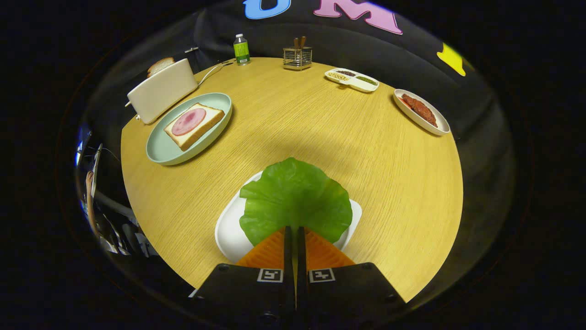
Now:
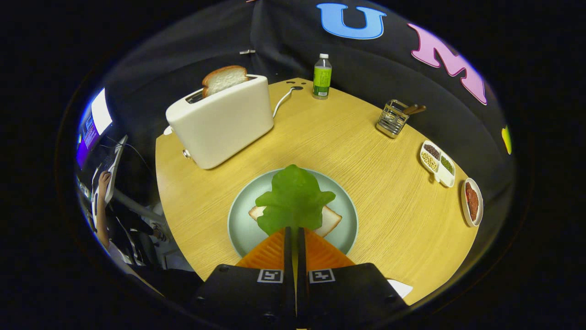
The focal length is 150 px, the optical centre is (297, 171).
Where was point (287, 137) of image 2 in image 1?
[208, 91]
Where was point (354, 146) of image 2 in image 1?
[257, 82]
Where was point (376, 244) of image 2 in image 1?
[265, 133]
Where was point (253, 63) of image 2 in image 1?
[197, 56]
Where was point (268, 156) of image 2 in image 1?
hidden
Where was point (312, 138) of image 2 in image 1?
[225, 86]
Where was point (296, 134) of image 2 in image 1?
[214, 88]
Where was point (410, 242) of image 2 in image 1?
[313, 130]
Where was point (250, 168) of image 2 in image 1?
hidden
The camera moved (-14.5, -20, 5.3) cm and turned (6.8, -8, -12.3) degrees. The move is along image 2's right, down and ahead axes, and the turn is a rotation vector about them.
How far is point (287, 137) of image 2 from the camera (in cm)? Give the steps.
Same point in image 1: (208, 91)
Lens distortion: too large to triangulate
Depth: about 37.1 cm
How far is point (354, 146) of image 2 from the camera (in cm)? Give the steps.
Same point in image 1: (257, 82)
Lens distortion: too large to triangulate
Depth: about 35.1 cm
